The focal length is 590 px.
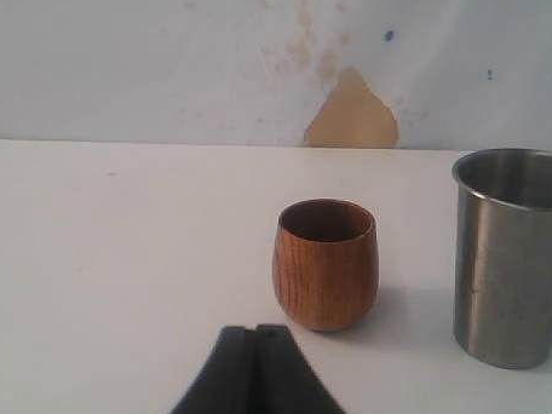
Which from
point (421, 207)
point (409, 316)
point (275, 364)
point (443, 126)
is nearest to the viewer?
point (275, 364)

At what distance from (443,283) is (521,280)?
12.0 centimetres

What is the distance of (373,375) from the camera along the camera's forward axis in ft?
1.282

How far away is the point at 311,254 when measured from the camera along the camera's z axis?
1.304 feet

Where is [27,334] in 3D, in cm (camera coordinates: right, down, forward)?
(-17.7, 9.1, 41.8)

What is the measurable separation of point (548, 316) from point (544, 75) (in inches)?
13.96

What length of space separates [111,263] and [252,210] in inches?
5.94

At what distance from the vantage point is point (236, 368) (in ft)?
0.314

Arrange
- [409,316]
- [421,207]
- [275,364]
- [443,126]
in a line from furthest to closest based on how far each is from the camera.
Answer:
1. [443,126]
2. [421,207]
3. [409,316]
4. [275,364]

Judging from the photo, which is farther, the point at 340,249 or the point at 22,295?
the point at 22,295

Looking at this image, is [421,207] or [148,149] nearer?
[421,207]

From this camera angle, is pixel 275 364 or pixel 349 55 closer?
pixel 275 364

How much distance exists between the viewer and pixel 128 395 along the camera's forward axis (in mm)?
371

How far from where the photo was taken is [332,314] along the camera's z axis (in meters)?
0.410

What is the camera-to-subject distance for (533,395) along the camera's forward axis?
38.0cm

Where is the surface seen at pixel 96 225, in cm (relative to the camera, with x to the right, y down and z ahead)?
(-17.0, 1.8, 55.5)

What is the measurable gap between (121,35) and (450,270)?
0.433m

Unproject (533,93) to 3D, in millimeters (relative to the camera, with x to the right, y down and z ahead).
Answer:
(274, -121, 657)

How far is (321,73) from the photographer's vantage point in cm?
66.5

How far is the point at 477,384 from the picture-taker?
38.6 cm

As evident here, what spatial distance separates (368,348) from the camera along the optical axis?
1.357 feet

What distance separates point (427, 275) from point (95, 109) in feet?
1.451

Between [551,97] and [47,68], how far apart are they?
0.564 m
